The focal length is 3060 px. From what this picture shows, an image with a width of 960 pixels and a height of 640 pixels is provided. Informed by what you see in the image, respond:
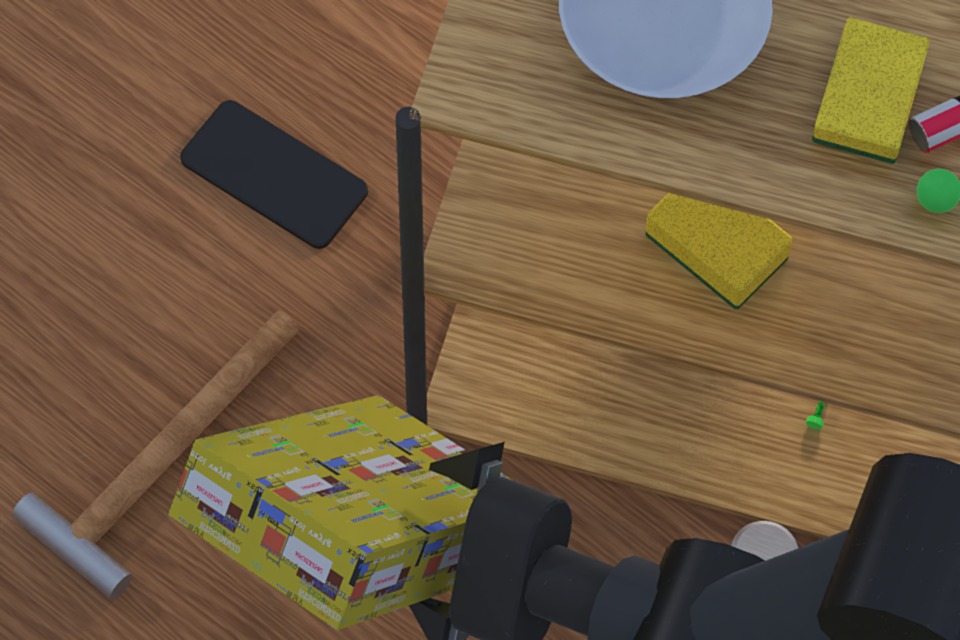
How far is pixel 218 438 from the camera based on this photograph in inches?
82.77

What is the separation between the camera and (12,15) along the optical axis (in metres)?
2.724

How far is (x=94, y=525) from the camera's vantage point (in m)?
2.495

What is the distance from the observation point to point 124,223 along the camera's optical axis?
263.8cm

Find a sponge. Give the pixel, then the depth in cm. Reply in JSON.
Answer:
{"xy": [870, 90], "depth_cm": 205.2}

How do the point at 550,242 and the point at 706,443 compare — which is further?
the point at 706,443

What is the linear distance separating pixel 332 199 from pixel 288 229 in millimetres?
47

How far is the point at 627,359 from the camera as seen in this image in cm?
257.7

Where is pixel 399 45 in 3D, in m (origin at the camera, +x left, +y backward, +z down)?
(0.071, -2.714, -0.244)

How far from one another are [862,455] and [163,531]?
582 mm

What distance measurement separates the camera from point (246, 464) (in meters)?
2.080

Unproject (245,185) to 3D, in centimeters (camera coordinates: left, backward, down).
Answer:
(20.3, -264.5, -11.6)

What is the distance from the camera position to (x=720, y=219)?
2295 millimetres

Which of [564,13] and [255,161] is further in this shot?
[255,161]

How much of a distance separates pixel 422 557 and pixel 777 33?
43.4 cm

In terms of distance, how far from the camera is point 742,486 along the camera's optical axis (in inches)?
99.56

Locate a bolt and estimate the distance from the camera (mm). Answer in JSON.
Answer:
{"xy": [816, 418], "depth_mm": 2540}

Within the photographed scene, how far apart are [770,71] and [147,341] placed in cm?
72.2
